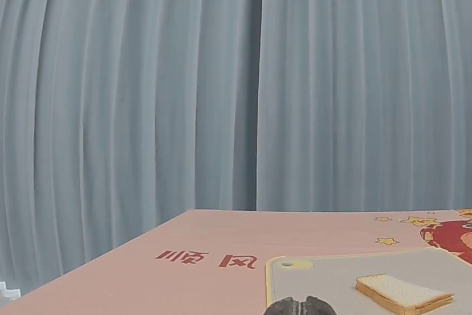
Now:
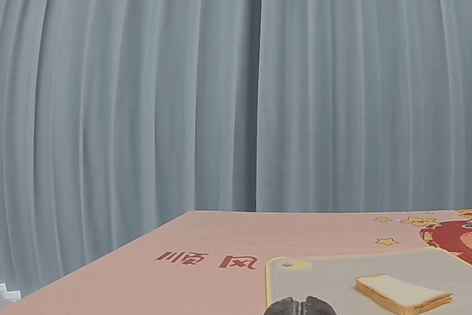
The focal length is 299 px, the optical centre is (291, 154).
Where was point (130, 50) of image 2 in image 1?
[130, 48]
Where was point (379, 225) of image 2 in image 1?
[380, 224]
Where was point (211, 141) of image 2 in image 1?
[212, 139]
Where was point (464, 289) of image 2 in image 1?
[465, 289]
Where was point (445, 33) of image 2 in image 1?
[446, 32]
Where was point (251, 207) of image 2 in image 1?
[251, 206]
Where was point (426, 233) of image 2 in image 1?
[426, 232]
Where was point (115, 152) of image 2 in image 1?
[115, 150]
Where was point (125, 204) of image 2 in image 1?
[125, 203]
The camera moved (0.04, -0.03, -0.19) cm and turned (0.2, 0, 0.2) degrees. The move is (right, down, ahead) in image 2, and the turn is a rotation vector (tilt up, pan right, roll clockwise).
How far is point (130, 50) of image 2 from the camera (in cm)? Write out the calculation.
Same point in image 1: (130, 48)
Lens distortion: too large to triangulate
Estimated depth ≈ 125.2 cm
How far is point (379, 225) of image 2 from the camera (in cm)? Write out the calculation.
Same point in image 1: (380, 224)
Lens distortion: small
Corrected for the turn = (380, 224) rotated by (-0.2, 0, -0.2) degrees = (380, 225)
Shift in x = 380 - 379 = 1 px, too small to triangulate
Estimated depth ≈ 58.3 cm
